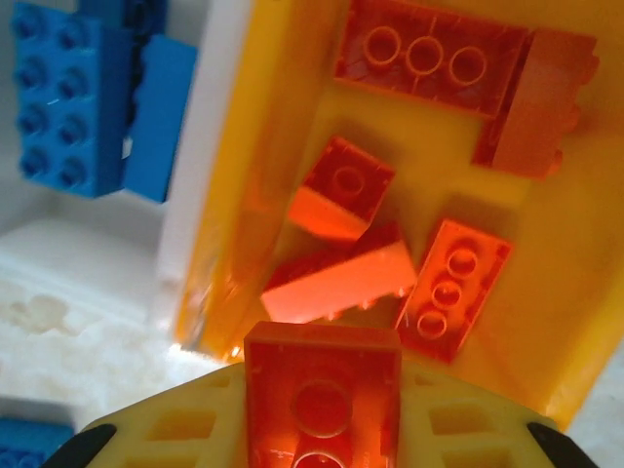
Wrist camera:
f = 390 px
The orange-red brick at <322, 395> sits 72 mm from the camera.
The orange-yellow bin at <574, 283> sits 117 mm from the camera.
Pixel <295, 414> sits 72 mm from the camera.
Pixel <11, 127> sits 164 mm from the camera.
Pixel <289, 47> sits 101 mm from the camera.
